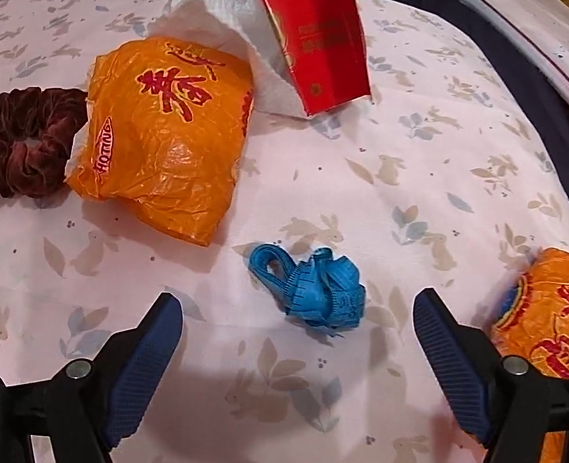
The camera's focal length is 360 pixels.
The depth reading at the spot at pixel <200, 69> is 159 mm.
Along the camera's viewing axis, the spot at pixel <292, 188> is 183 mm out.
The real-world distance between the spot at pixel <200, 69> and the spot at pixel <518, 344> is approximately 204 mm.
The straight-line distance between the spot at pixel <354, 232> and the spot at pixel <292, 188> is 39 mm.
